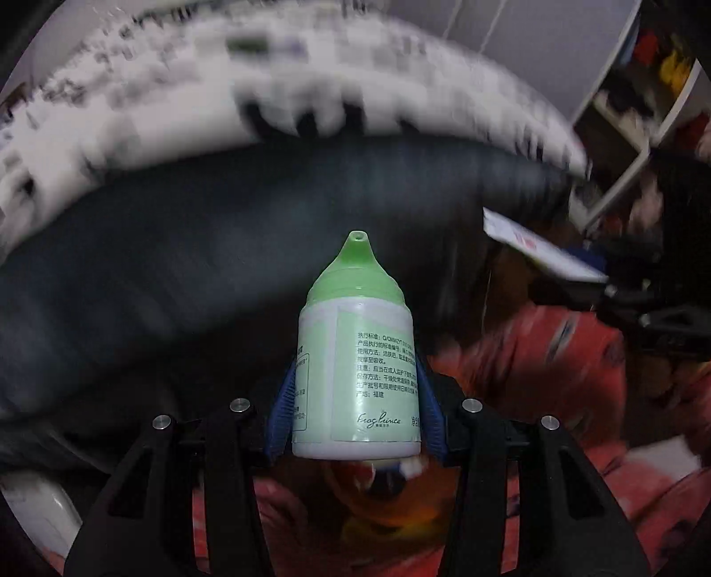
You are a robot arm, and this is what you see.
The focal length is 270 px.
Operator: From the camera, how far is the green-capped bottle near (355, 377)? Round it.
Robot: roughly 9 cm
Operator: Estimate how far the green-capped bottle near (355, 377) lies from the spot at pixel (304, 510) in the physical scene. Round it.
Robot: roughly 50 cm
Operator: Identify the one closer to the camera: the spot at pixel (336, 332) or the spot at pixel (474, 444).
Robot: the spot at pixel (474, 444)
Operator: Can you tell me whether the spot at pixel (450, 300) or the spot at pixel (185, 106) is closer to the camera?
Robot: the spot at pixel (185, 106)
